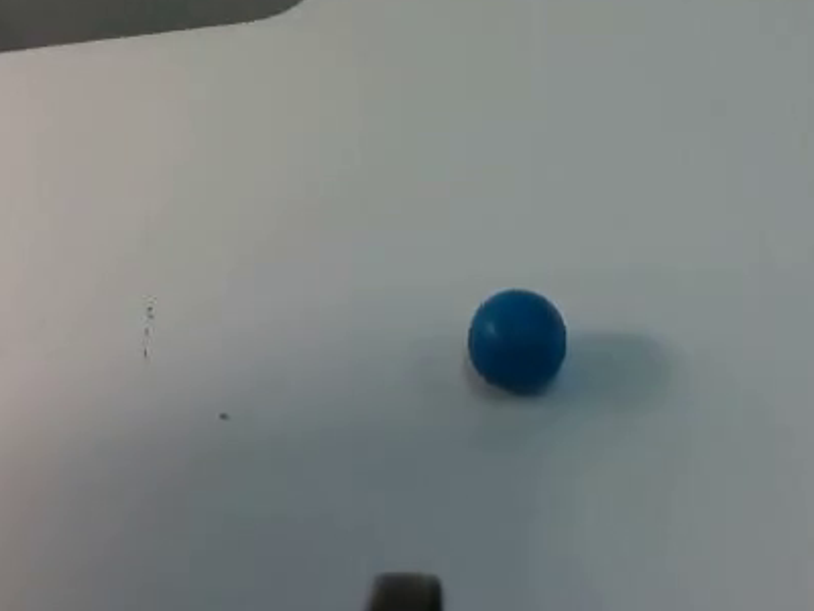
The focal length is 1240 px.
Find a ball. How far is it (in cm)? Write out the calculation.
Location: (517, 341)
Edge pixels: (501, 389), (533, 292)
Span in pixels = sqrt((533 - 501)^2 + (389 - 292)^2) = 102 px
Real span ≈ 4.3 cm
Depth = focal length * real span / span in pixels = 1240 * 4.3 / 102 = 52.3 cm
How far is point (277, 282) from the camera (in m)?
0.598
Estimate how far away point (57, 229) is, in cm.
64.0
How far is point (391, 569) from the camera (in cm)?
48.7
